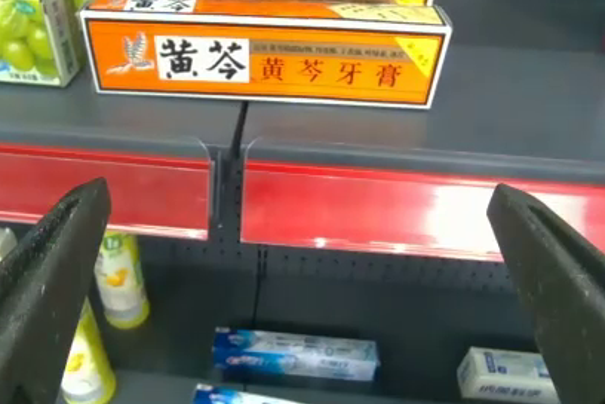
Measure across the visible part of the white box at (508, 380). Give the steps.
Real span ≈ 6.0 cm
Opposite edges: (507, 400), (511, 352)
Span in pixels = sqrt((511 - 507)^2 + (400 - 352)^2) = 48 px
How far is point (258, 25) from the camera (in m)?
0.243
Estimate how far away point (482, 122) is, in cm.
25.4
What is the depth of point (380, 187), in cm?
23.1
